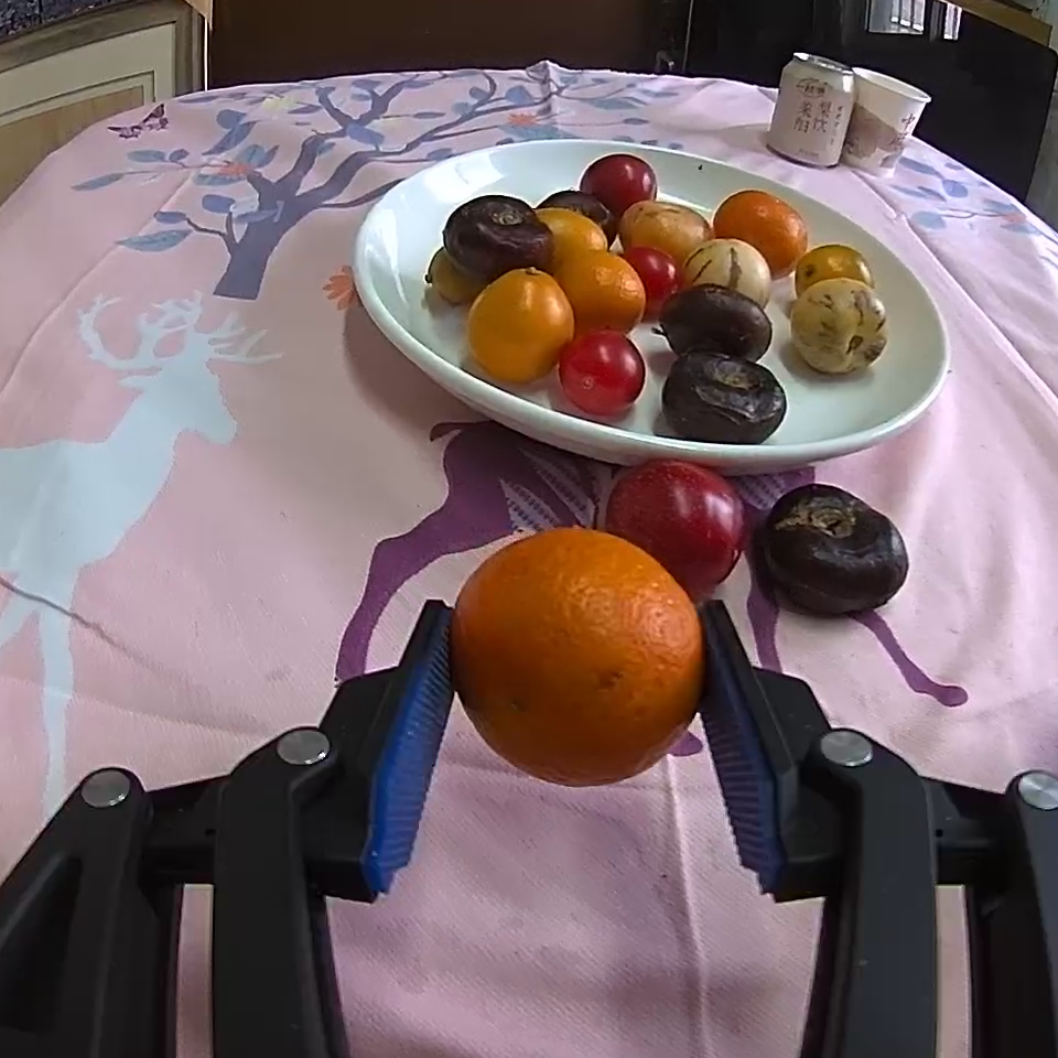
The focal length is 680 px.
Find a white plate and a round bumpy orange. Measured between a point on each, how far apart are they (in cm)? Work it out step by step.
White plate: at (835, 416), depth: about 24.9 cm
Round bumpy orange: at (579, 644), depth: about 9.8 cm
Gap across the image: about 11.0 cm
Depth gap = 24.9 - 9.8 = 15.1 cm
Distance = sqrt(gap across the image^2 + depth gap^2) = sqrt(11.0^2 + 15.1^2) = 18.7 cm
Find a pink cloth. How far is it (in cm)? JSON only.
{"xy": [211, 509], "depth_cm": 19.2}
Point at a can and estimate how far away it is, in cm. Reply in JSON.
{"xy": [811, 117], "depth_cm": 48.1}
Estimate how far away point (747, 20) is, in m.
1.029
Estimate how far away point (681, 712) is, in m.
0.102
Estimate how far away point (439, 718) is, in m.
0.104
